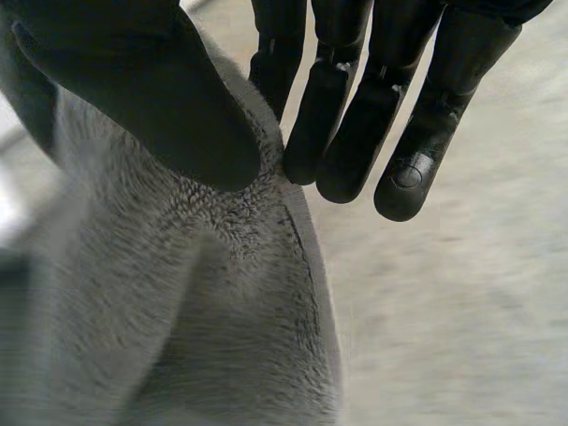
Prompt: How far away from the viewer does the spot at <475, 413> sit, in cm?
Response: It's roughly 50.1 centimetres from the lens.

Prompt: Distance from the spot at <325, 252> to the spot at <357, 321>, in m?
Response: I'd say 0.121 metres.

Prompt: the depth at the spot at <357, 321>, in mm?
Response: It's roughly 567 millimetres from the lens.

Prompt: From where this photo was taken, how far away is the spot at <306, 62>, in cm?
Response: Looks like 74.0 centimetres.

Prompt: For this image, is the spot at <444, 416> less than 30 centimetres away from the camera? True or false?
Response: False

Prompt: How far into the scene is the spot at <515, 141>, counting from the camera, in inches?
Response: Estimated at 24.5 inches.

